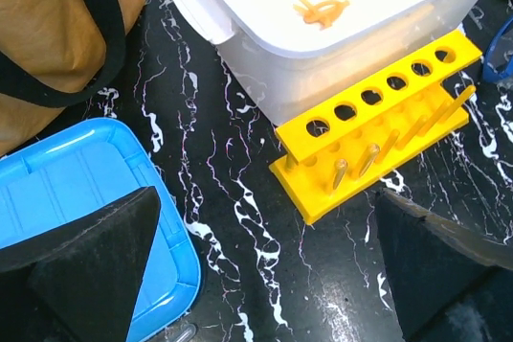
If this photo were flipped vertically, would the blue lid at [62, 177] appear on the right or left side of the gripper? left
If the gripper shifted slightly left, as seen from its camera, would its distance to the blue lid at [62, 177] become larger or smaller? smaller
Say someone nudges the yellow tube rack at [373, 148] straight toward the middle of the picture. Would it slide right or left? left
